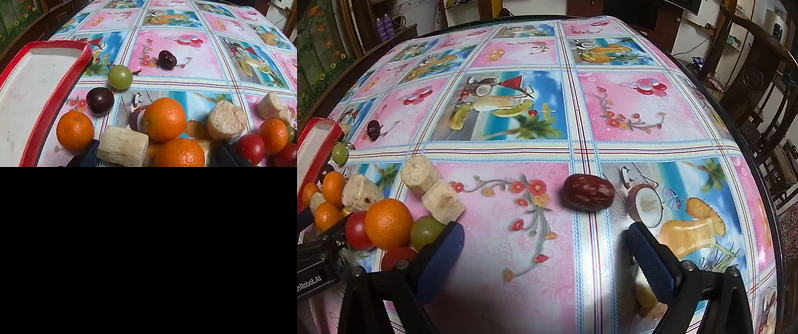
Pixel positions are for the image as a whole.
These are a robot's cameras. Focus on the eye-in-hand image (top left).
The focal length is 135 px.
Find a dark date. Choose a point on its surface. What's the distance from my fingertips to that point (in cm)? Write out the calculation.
Where the fingertips would meet: pixel (159, 136), depth ≈ 13.1 cm
Dark date: pixel (167, 59), depth ≈ 15.6 cm
Forward = object depth - fingertip depth = 15.6 - 13.1 = 2.5 cm
Right of the fingertips ≈ 1.0 cm
Down from the fingertips ≈ -8.5 cm
Total distance = sqrt(forward^2 + right^2 + down^2) = sqrt(2.5^2 + 1.0^2 + (-8.5)^2) = 8.9 cm
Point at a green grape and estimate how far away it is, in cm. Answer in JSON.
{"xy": [120, 77], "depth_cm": 13.0}
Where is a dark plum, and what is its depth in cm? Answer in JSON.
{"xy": [99, 101], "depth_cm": 11.4}
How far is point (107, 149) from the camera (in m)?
0.083
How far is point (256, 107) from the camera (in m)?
0.133
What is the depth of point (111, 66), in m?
0.168
